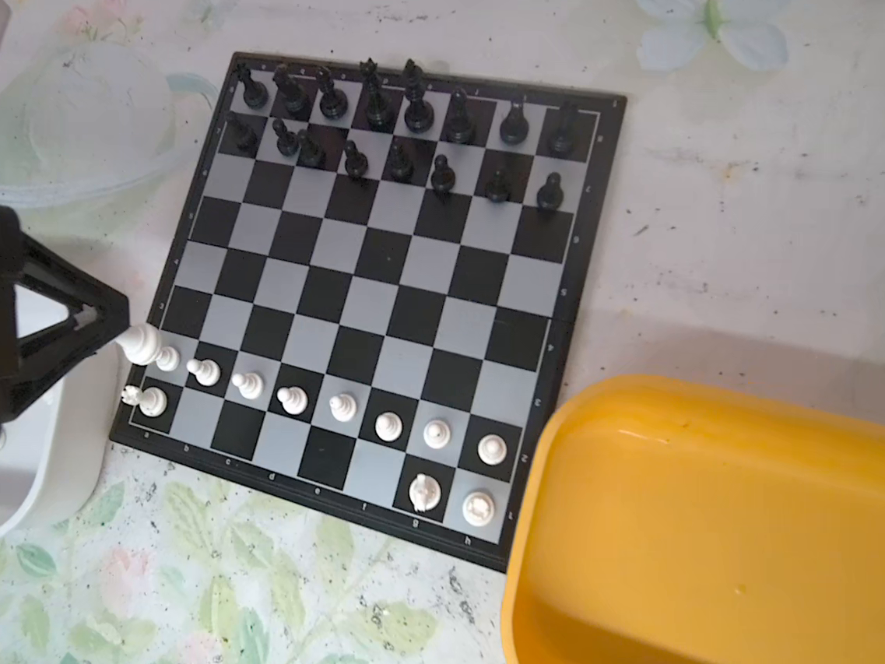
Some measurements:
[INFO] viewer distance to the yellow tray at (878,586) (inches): 10.7
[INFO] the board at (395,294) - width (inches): 11.1
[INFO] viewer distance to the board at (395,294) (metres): 0.337
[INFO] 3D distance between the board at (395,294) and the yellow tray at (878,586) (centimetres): 29.9
